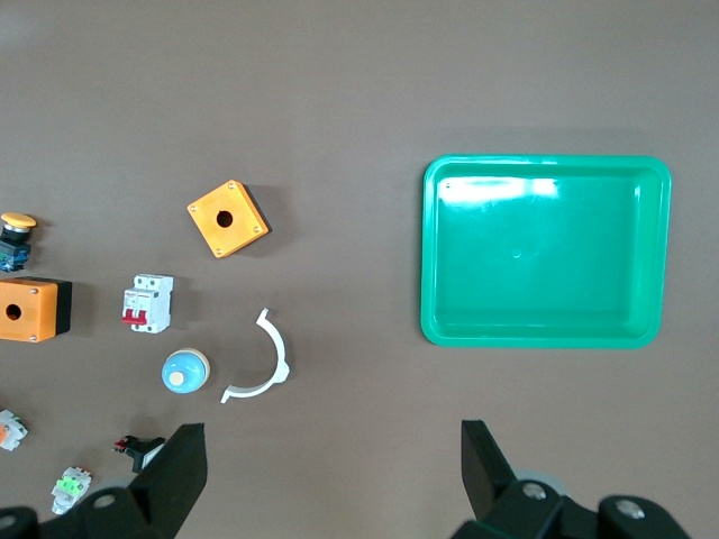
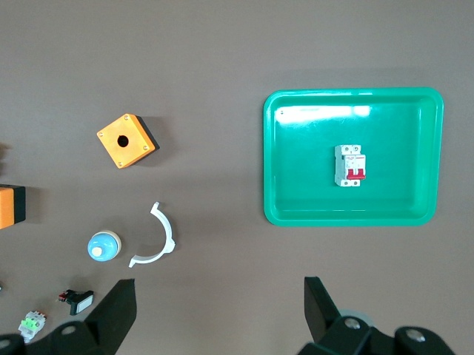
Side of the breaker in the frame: right.
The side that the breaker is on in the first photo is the left.
